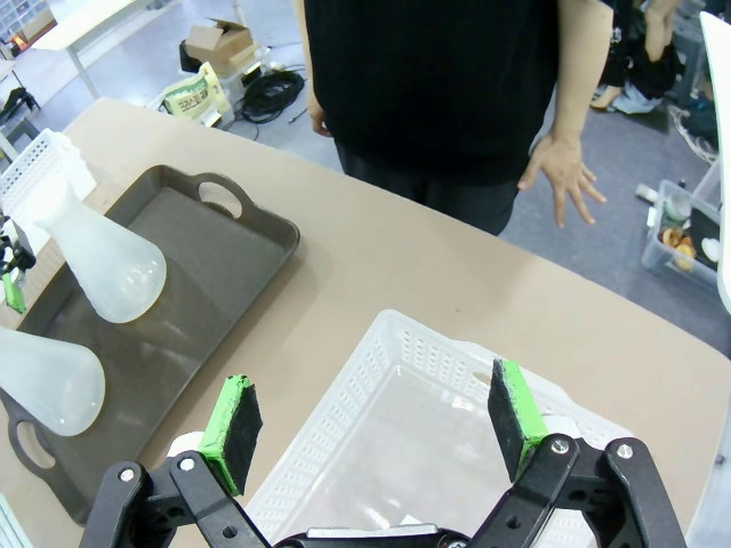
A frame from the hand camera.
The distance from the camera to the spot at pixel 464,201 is 623 millimetres.
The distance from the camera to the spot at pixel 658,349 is 331 millimetres.
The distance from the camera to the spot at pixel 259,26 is 2535 millimetres.
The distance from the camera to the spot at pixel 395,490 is 310 millimetres.
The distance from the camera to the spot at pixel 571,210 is 1460 millimetres.
